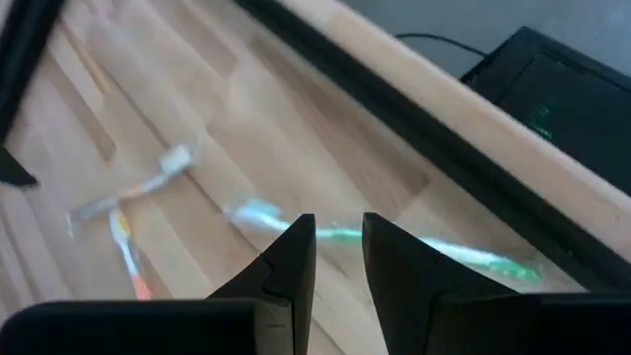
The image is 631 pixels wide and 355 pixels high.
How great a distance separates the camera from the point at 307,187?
22.9 centimetres

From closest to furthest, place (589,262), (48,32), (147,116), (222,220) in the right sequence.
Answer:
(589,262)
(222,220)
(147,116)
(48,32)

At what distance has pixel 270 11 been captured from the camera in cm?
23.7

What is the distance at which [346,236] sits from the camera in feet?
0.66

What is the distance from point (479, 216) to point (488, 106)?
6.0cm

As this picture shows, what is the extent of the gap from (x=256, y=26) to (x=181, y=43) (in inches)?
3.30

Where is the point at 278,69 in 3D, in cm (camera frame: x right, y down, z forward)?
(-2.7, -7.9, 24.4)

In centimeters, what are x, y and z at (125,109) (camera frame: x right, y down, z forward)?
(-18.9, -6.8, 32.7)

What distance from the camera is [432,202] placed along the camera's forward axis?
0.19 meters

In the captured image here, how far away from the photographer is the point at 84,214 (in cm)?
35.3

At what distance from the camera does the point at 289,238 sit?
0.09 meters

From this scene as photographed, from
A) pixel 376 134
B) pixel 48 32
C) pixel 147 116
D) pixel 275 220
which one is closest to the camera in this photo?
pixel 376 134

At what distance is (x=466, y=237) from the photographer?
18.3 cm

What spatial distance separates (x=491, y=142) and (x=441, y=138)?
24 millimetres

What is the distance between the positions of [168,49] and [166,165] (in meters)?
0.11

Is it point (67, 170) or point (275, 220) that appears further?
point (67, 170)

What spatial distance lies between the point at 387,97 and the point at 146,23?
0.861 ft

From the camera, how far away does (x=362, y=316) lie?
209mm

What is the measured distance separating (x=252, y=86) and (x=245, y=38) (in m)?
0.04

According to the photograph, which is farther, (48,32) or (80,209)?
(48,32)

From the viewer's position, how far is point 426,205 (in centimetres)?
19.3

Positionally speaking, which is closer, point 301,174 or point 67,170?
point 301,174

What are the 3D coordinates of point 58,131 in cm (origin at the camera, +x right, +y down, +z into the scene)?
(-30.4, -5.4, 38.6)
